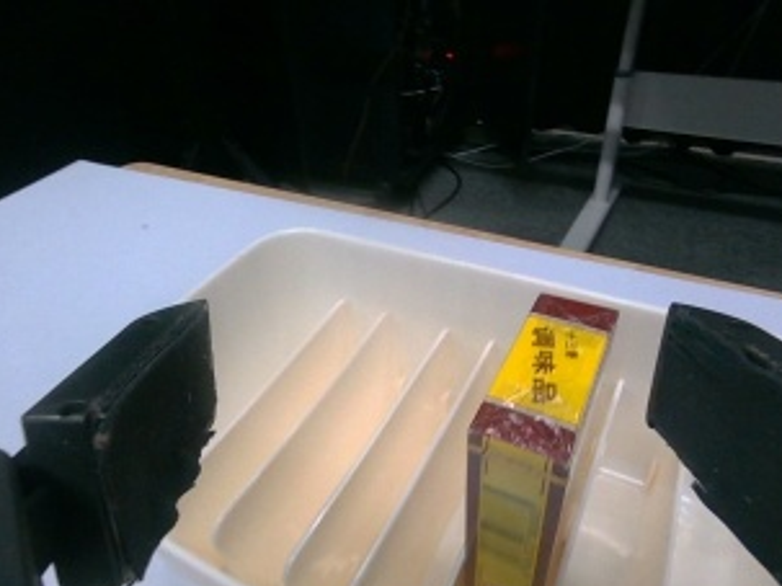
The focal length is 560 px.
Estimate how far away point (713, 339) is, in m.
0.081
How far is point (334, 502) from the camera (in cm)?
18.7
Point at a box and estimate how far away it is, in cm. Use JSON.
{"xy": [530, 416], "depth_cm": 13.0}
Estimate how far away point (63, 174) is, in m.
0.579
